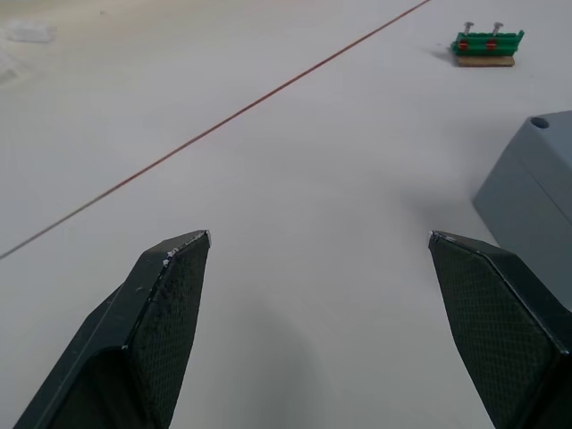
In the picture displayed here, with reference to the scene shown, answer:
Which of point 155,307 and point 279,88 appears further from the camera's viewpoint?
point 279,88

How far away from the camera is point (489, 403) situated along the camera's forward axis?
7.0 centimetres

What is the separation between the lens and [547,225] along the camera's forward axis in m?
0.15

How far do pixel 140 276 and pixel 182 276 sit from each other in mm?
11

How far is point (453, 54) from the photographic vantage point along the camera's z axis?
0.28 metres

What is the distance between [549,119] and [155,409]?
181 millimetres

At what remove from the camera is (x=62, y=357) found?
56 mm

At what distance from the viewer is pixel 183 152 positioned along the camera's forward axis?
231 mm

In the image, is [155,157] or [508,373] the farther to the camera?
[155,157]

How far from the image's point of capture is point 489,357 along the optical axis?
70 millimetres

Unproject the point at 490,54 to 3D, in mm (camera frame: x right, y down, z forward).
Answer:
(156, -121, 268)

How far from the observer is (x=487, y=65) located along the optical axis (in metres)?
0.27

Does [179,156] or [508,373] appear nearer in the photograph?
[508,373]

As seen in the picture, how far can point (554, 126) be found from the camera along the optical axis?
0.487 ft

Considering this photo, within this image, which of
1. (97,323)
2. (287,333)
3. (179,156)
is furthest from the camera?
(179,156)

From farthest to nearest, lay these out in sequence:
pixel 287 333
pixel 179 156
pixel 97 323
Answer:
pixel 179 156 → pixel 287 333 → pixel 97 323

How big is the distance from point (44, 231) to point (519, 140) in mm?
250

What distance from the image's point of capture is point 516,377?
0.205ft

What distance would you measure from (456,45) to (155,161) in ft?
0.78

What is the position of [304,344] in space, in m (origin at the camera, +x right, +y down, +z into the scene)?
(0.007, 0.052, 0.140)

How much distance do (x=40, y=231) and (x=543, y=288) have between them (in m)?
0.23

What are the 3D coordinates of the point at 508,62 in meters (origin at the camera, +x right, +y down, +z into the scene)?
(0.169, -0.116, 0.267)
